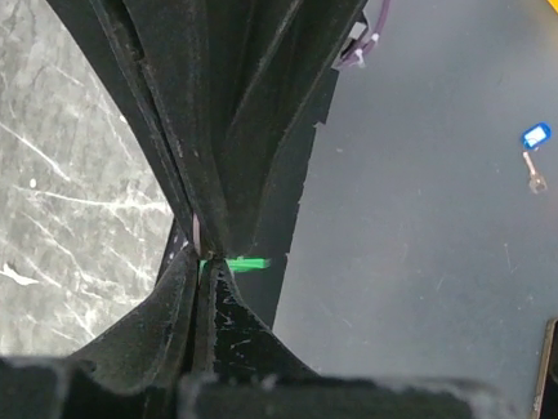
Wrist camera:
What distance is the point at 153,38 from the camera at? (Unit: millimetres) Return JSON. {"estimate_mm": 94}
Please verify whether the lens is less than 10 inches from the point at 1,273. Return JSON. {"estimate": false}
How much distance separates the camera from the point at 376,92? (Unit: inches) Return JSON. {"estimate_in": 25.0}
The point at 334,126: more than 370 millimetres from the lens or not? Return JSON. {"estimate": true}
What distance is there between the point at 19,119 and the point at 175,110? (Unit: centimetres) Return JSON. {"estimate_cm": 45.2}
